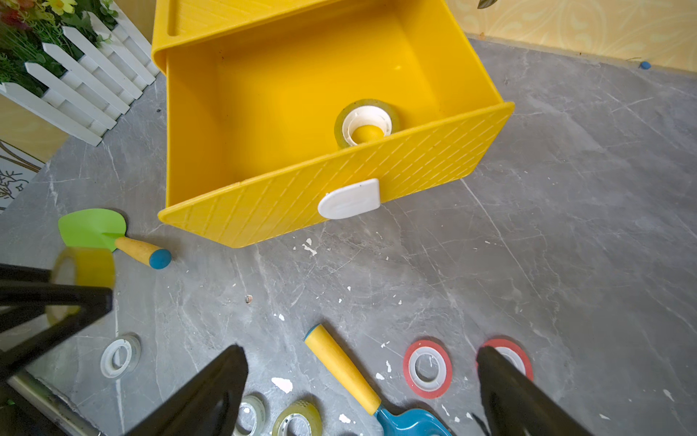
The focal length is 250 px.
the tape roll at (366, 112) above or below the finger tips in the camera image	above
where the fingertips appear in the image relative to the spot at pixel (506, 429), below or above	above
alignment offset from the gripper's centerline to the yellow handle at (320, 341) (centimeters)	4.0 left; 14.2 down
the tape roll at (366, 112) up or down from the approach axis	up
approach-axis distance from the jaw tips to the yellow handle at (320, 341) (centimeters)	12.1
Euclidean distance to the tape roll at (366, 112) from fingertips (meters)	0.153
